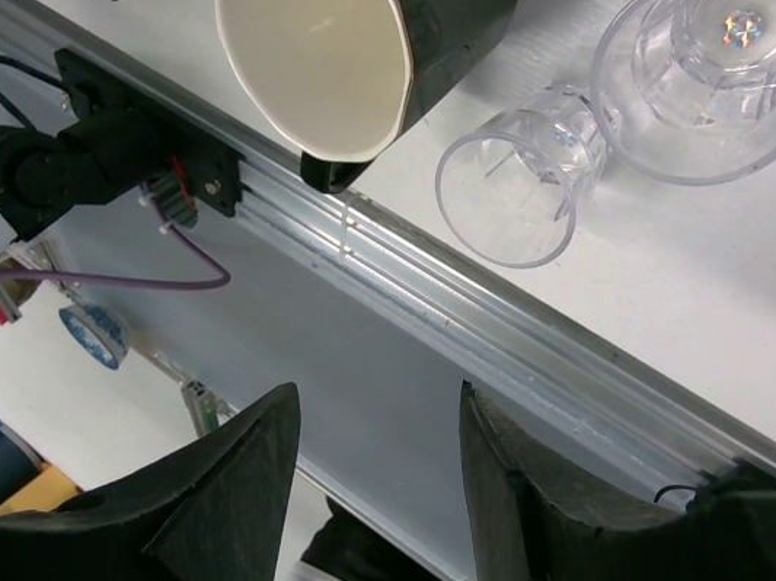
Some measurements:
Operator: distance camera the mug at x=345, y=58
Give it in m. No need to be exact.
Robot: 0.20 meters
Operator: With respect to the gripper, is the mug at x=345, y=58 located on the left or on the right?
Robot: Left
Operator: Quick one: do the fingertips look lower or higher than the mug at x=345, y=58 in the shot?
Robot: Lower
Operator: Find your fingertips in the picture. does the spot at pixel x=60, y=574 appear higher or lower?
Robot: Lower
